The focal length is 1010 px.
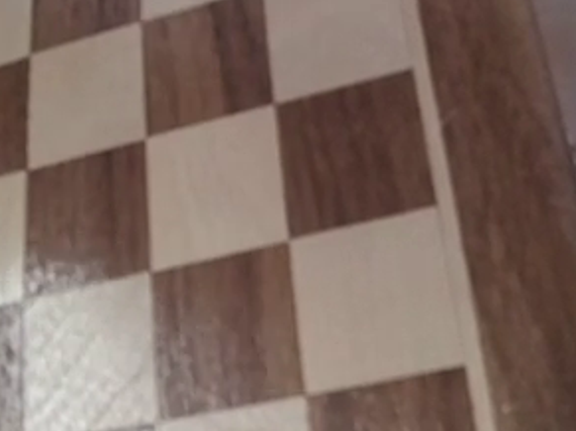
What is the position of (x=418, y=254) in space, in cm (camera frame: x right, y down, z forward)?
(2.4, 0.7, 18.5)

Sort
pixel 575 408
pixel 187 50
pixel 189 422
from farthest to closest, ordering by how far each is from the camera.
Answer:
1. pixel 187 50
2. pixel 189 422
3. pixel 575 408

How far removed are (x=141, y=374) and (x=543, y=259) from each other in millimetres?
80

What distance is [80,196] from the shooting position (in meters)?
0.216

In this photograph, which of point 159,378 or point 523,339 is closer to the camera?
point 523,339

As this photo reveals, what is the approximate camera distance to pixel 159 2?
228 millimetres

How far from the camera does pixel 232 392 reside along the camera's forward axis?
7.40 inches

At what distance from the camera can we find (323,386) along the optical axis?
0.599 feet

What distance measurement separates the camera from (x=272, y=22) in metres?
0.215

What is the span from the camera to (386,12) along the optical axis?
0.677 feet

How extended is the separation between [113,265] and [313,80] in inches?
2.21

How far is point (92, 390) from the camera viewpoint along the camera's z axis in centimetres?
19.8

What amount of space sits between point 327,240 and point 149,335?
0.131ft

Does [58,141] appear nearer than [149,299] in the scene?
No

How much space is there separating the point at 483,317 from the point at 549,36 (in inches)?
2.96

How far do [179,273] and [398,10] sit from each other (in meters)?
0.070

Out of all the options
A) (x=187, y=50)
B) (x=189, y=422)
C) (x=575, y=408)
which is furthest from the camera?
(x=187, y=50)

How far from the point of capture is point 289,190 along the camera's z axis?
0.653ft

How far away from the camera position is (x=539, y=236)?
0.178 metres

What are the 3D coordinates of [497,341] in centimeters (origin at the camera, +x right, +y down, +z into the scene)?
(3.7, 2.2, 17.4)

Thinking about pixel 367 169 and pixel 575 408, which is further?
pixel 367 169

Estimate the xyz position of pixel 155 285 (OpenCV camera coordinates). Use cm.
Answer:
(-2.7, 1.4, 20.2)
